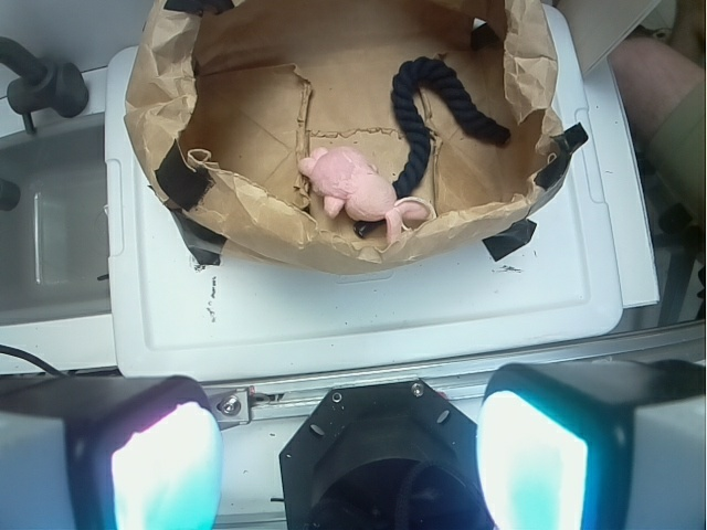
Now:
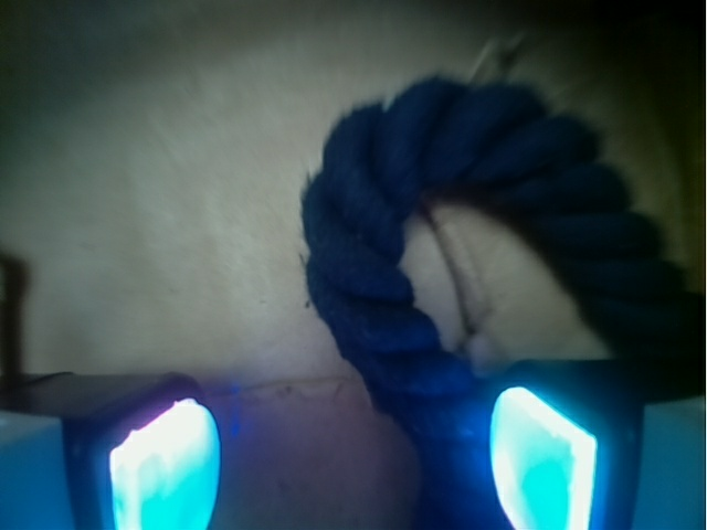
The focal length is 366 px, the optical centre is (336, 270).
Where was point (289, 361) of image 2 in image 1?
[380, 122]
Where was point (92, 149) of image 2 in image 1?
[335, 64]
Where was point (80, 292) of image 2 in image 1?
[327, 99]
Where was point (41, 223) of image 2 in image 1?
[318, 80]
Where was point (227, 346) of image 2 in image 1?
[365, 116]
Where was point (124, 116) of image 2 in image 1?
[345, 58]
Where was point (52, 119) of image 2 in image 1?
[324, 54]
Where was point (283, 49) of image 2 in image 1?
[388, 48]
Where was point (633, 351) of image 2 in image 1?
[466, 127]
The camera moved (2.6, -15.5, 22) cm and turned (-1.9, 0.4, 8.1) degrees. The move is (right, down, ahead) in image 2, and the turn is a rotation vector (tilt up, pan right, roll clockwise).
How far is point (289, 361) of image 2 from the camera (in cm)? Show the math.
In image 1: (380, 122)
Lens distortion: small
With the camera's turn undone = (380, 122) rotated by (1.9, -0.4, -8.1) degrees = (356, 103)
Shift in y = 103 − 361 = -258 px
Pixels from centre = 103 − 270 = -167 px
Depth = (focal length × move down − pixels from centre × move ahead) ÷ shift = (366 × (-15.5) − (-167) × 22) ÷ (-258) = (-5673 − (-3674)) ÷ (-258) = -1999 ÷ (-258) = 7.7 cm
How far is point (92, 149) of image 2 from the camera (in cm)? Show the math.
In image 1: (335, 64)
Lens distortion: too large to triangulate
Depth by eye ≈ 7.8 cm
